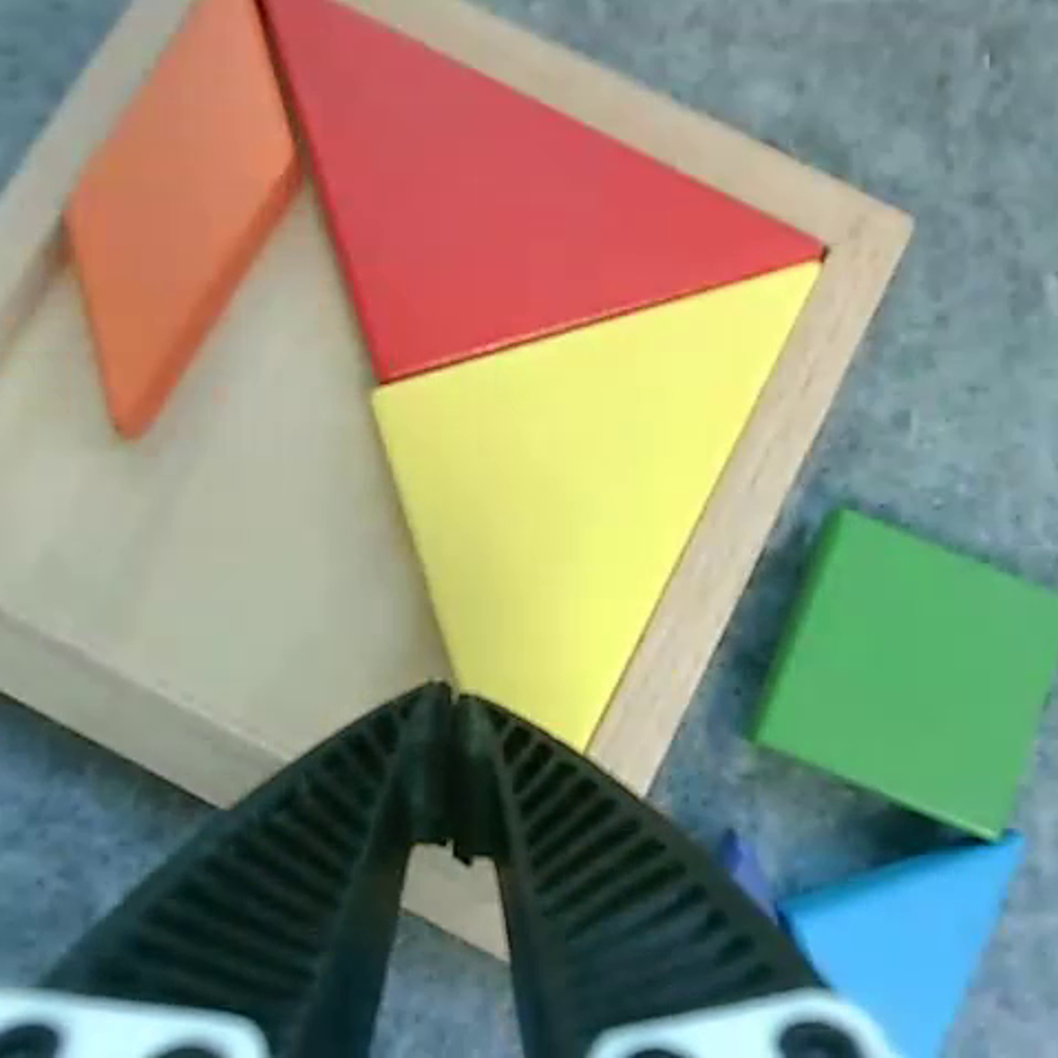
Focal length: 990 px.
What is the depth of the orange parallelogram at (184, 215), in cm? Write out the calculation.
Actual size ≈ 2.7 cm
Edges: (90, 155), (252, 259)
Apparent size = sqrt((252 - 90)^2 + (259 - 155)^2) = 193 px
Distance = focal length * actual size / apparent size = 990 * 2.7 / 193 = 13.8 cm
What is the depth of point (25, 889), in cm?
13.8
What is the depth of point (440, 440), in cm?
14.0
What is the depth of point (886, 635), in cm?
13.8
